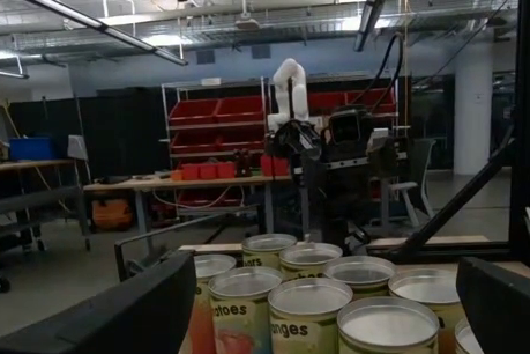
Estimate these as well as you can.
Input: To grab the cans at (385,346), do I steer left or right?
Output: right
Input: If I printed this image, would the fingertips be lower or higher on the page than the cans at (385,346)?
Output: higher
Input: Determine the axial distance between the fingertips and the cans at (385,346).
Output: about 8 cm
